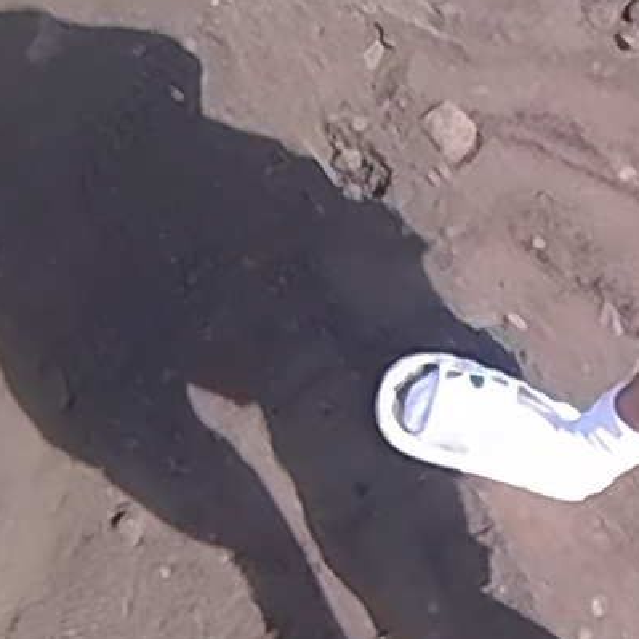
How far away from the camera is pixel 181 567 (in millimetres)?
974

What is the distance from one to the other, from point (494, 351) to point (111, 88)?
0.536 metres

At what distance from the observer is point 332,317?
3.981ft

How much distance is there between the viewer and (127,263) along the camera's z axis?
1081 millimetres

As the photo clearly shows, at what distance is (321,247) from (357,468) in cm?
27.6

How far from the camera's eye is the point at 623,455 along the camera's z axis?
1048 mm

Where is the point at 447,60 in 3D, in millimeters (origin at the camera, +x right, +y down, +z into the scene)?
(188, -388, 1553)

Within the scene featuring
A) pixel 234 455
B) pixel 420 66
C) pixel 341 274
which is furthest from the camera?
pixel 420 66

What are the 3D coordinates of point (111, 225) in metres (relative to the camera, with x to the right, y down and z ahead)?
(-0.223, -0.101, 1.080)

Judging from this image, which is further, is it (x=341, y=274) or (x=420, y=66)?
(x=420, y=66)

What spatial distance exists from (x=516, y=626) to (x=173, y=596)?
348 mm

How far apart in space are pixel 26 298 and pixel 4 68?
253 millimetres

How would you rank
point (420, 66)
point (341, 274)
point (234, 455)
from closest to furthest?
1. point (234, 455)
2. point (341, 274)
3. point (420, 66)

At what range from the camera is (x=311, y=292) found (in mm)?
1215

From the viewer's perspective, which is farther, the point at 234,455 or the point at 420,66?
the point at 420,66

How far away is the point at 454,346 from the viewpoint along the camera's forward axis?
1.199m

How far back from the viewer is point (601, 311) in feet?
4.545

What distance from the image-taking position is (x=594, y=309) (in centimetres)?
138.4

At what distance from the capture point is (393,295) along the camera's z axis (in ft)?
4.134

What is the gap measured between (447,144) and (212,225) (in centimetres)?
43.9

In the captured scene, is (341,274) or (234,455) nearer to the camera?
(234,455)

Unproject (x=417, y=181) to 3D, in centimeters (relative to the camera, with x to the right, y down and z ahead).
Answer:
(12.7, -18.4, 138.6)

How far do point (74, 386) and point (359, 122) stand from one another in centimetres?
63.8
